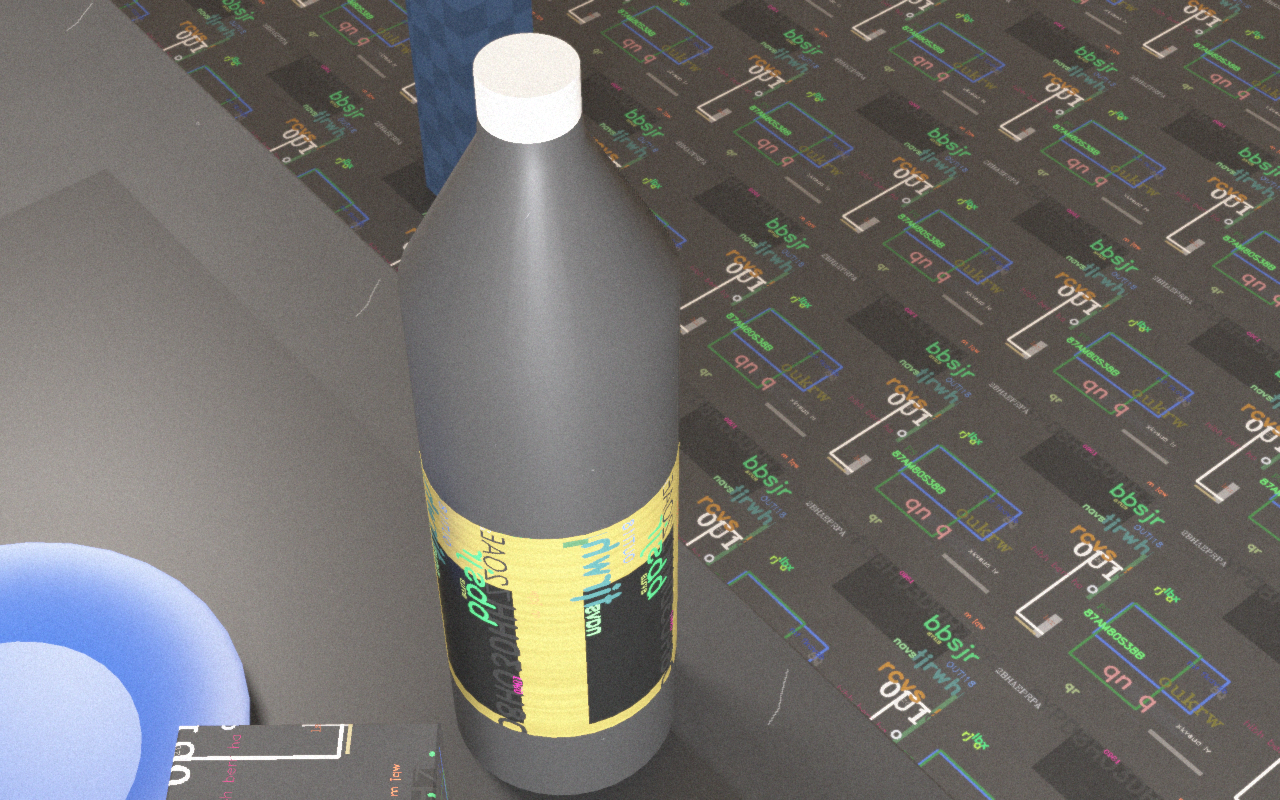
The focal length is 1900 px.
- distance camera to the bottle located at (548,433): 57.9 centimetres
- camera depth of point (1267,299): 215.8 centimetres
- front-most of point (512,762), point (571,92): Point (571,92)
- Euclidean the bottle located at (548,433)–point (1233,428): 158.6 centimetres
